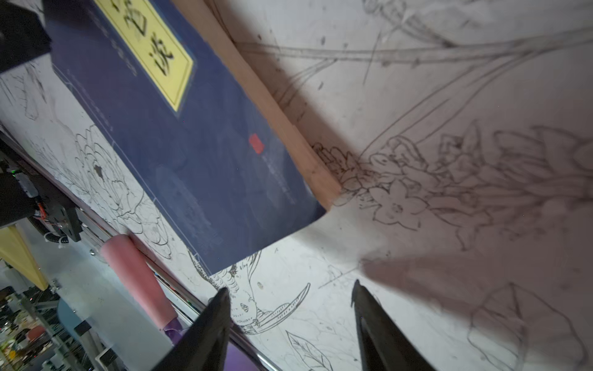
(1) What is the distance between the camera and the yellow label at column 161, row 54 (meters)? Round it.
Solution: The yellow label at column 161, row 54 sits 0.09 metres from the camera.
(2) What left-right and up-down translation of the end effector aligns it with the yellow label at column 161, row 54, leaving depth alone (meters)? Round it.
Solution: To face the yellow label at column 161, row 54 head-on, the hand should translate 0.06 metres left and 0.09 metres up.
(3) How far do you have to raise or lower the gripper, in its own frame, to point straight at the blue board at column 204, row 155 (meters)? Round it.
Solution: In the end effector's frame, the vertical correction needed to align with the blue board at column 204, row 155 is 0.05 metres up.
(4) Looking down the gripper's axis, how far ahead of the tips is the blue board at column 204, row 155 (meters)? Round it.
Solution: Projected onto the approach axis, the distance from the fingertips to the blue board at column 204, row 155 comes to 0.04 metres.
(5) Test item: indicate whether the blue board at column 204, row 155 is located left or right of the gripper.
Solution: The blue board at column 204, row 155 is positioned to the gripper's left.
